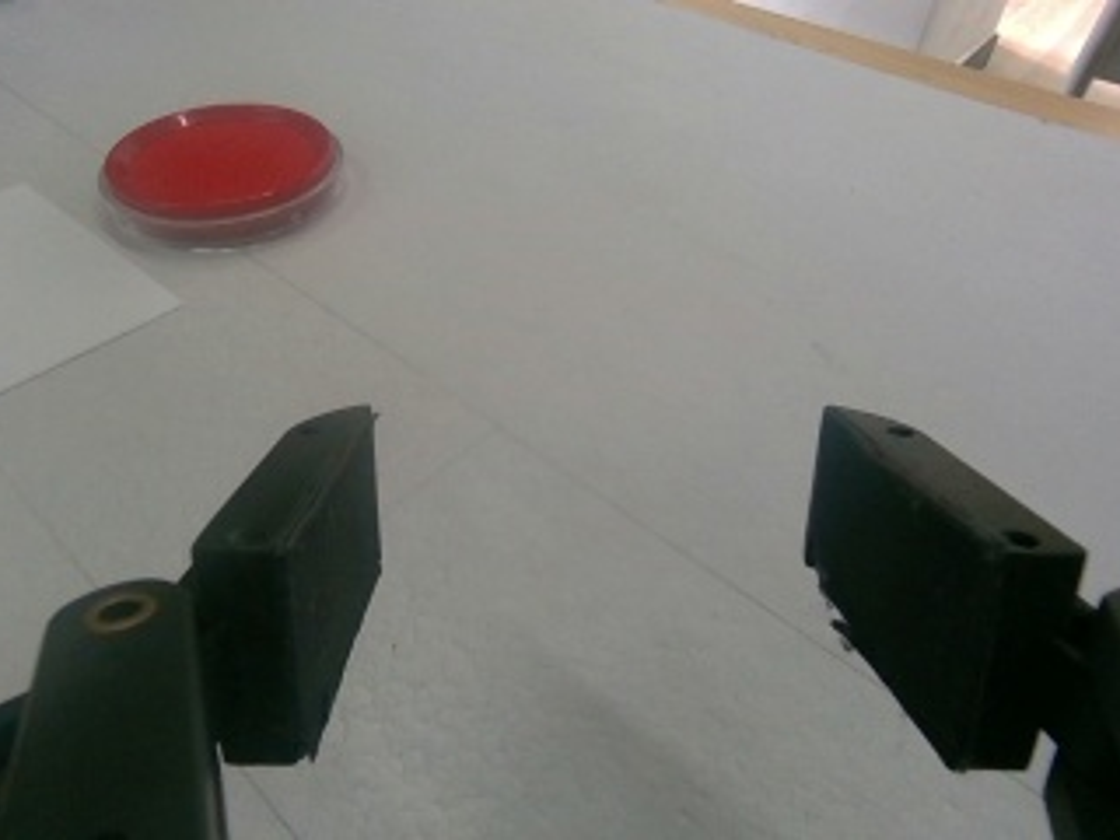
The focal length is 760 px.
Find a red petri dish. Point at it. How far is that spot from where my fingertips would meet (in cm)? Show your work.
Where the fingertips would meet: at (587, 463), depth ≈ 11.2 cm
Red petri dish: at (222, 173), depth ≈ 25.3 cm
Forward = object depth − fingertip depth = 25.3 − 11.2 = 14.1 cm
Right of the fingertips ≈ -11.1 cm
Down from the fingertips ≈ -8.9 cm
Distance = √(forward² + right² + down²) = √(14.1² + (-11.1)² + (-8.9)²) = 20.0 cm
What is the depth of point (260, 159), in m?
0.26
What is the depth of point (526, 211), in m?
0.27
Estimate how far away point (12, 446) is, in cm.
18.5
